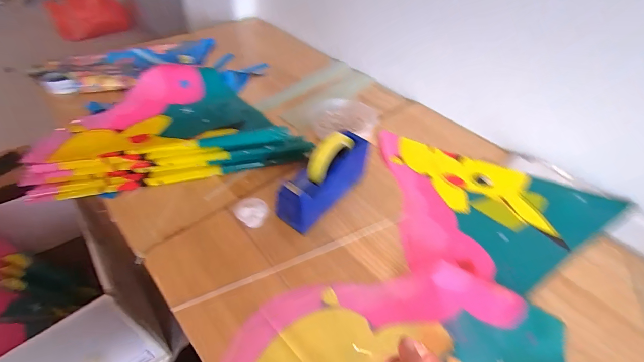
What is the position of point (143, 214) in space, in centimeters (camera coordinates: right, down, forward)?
(-34.3, 6.4, 58.2)

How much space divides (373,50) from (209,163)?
145.4cm

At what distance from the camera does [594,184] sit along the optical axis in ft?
2.186

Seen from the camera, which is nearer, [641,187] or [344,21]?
[641,187]

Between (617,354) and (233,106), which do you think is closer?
(617,354)

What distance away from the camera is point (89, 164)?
596mm

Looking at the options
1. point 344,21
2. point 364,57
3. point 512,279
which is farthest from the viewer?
point 364,57

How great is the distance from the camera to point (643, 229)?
0.582 m

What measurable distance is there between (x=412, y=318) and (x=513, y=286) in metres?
0.189

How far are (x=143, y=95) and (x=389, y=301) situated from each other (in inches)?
29.03

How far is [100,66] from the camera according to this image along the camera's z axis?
87.5 centimetres

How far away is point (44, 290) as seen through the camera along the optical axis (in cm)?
72.4

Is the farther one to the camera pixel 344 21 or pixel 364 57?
pixel 364 57

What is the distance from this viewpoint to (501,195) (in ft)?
2.113

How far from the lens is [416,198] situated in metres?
0.620

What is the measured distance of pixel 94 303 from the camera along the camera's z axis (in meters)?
0.536

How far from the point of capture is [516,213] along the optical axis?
0.618 metres

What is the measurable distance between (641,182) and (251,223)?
78.3 centimetres

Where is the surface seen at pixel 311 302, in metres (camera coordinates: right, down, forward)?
(-0.016, 0.181, 0.452)

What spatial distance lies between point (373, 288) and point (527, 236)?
33.2 cm

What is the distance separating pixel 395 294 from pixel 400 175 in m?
0.276

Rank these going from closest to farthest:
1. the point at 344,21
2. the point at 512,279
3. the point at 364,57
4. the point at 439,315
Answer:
the point at 439,315, the point at 512,279, the point at 344,21, the point at 364,57

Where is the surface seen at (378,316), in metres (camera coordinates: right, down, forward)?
(0.084, 0.203, 0.453)
